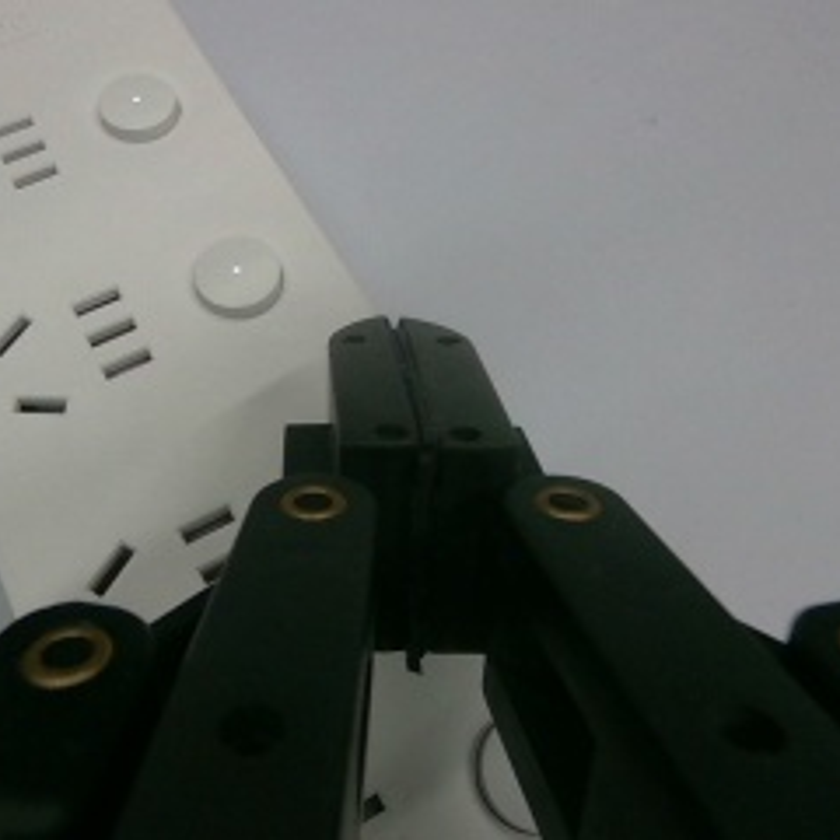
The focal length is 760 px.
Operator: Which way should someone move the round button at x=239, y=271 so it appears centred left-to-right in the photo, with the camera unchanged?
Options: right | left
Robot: right
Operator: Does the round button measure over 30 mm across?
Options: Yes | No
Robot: No
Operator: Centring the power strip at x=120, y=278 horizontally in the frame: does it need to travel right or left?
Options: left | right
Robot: right
